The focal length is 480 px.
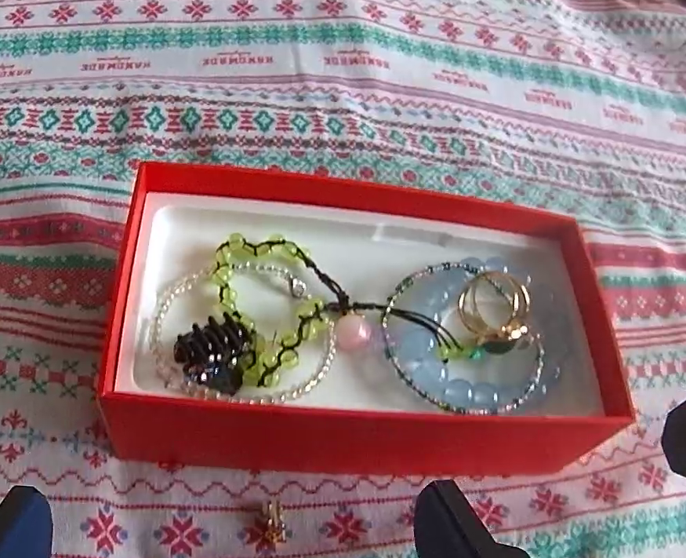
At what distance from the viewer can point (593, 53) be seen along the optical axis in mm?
417

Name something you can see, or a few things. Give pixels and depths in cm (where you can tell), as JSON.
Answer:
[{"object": "red box", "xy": [346, 437], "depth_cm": 17.3}, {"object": "green bead bracelet", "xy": [264, 311]}, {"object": "blue bead bracelet", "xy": [463, 386]}]

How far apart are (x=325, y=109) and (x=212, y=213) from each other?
0.125 metres

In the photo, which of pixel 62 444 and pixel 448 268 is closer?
pixel 62 444

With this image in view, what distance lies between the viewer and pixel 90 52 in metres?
0.312

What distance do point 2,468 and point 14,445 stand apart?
0.010 m

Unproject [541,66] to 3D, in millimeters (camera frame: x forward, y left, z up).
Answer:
(393, -154, 160)

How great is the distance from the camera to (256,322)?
0.609 ft

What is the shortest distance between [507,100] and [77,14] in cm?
29.2

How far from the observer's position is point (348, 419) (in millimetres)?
159

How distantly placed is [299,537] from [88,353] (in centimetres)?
11.0

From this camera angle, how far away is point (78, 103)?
10.59 inches

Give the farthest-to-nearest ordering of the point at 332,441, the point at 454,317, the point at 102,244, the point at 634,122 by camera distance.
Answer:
1. the point at 634,122
2. the point at 102,244
3. the point at 454,317
4. the point at 332,441

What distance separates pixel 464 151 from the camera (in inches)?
12.39

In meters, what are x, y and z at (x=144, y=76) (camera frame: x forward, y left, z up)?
(0.299, 0.109, 0.119)

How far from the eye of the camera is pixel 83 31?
31.7 centimetres

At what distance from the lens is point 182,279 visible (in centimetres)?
19.0

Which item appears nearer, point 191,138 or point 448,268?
point 448,268
